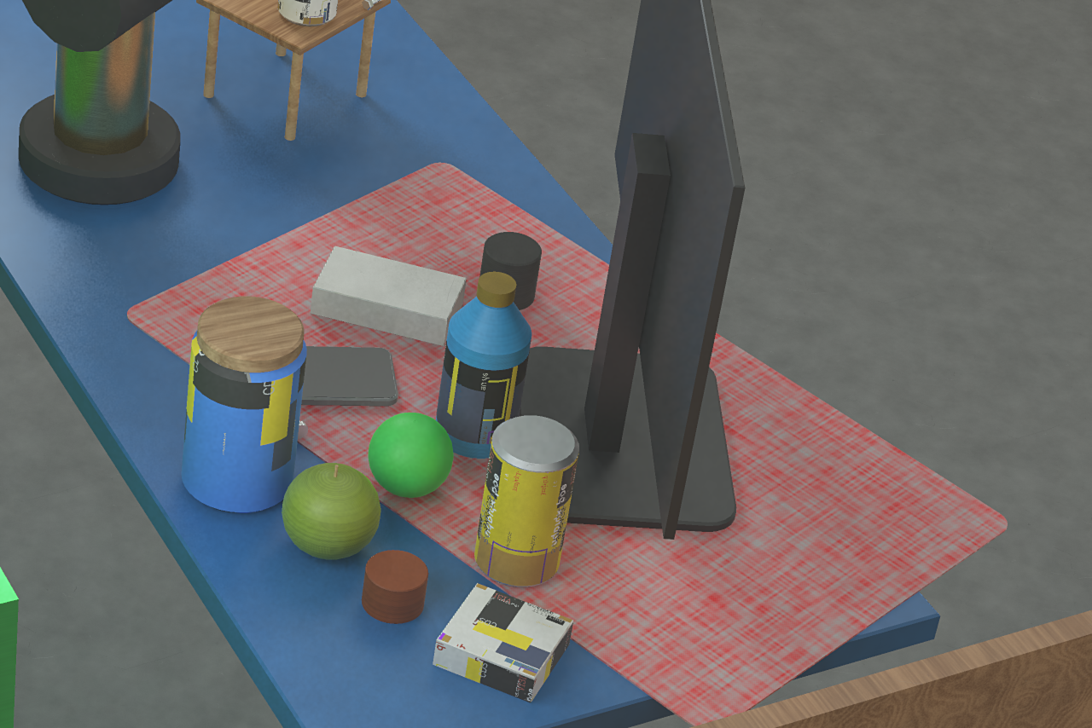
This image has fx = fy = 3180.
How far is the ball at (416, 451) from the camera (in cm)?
243.2
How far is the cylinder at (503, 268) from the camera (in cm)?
267.8
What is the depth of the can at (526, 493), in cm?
247.7
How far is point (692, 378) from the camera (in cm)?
224.9
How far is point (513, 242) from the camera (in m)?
2.709
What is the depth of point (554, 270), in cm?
277.1
